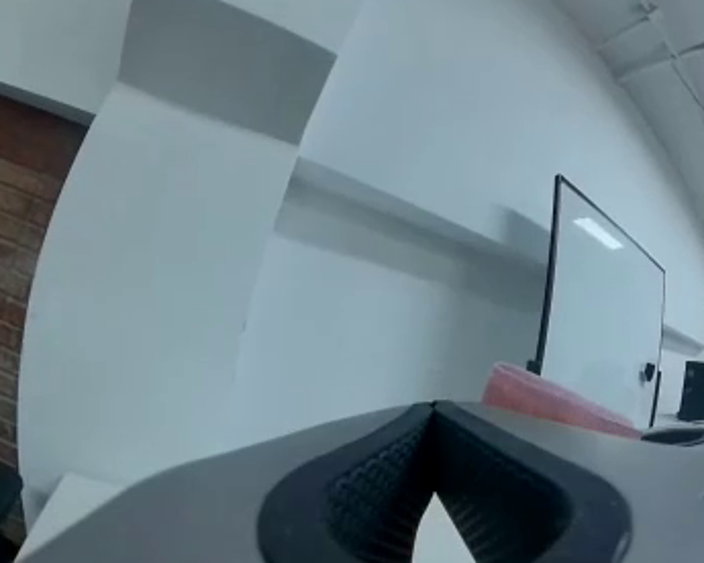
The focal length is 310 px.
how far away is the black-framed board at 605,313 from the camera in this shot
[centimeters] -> Roughly 85.7 centimeters
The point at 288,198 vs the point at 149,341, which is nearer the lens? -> The point at 149,341
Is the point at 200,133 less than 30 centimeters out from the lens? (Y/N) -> N
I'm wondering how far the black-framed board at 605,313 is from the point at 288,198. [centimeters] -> Roughly 110.6 centimeters
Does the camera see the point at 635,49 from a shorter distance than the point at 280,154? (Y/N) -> N
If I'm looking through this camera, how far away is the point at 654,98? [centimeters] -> Roughly 132.7 centimeters
